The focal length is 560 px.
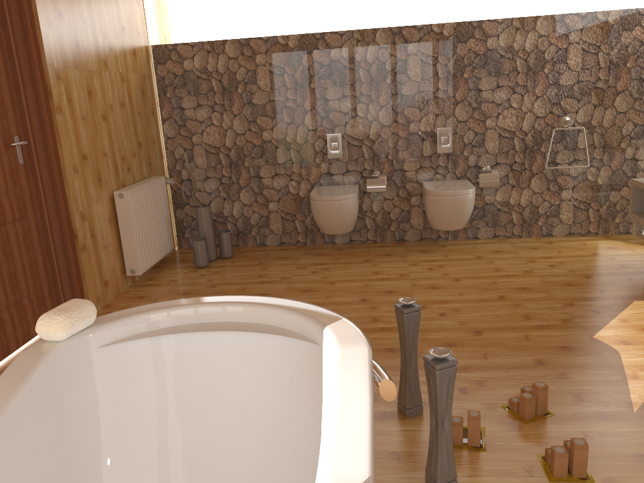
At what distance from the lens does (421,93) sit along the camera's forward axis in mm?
4371

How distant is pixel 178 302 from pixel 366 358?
25.8 inches

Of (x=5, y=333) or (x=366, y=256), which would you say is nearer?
(x=5, y=333)

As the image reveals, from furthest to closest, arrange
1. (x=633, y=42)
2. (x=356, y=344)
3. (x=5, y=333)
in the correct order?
(x=633, y=42) > (x=5, y=333) > (x=356, y=344)

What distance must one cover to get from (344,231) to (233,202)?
41.1 inches

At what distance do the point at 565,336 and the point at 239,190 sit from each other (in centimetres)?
287

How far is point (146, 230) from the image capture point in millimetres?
4031

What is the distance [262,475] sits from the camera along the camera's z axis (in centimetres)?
159

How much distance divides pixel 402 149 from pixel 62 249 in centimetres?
261

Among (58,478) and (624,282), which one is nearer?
(58,478)

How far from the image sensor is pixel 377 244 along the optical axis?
15.4 ft

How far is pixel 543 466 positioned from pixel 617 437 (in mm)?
349

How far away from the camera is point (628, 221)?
4.47 metres

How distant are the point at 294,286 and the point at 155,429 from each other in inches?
87.7

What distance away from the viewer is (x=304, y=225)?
4.75 metres

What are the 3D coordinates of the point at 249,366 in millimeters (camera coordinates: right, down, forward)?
(-208, 360, 1609)

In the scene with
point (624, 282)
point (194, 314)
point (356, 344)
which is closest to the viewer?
point (356, 344)

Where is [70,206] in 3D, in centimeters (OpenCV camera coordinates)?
(-150, -21, 332)

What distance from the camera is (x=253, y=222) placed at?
4.79 meters

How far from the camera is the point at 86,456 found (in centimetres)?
146

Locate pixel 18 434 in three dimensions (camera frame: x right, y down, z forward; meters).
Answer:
(-0.67, 0.43, 1.24)

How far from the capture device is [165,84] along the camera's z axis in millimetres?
4555

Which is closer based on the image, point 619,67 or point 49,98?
point 49,98
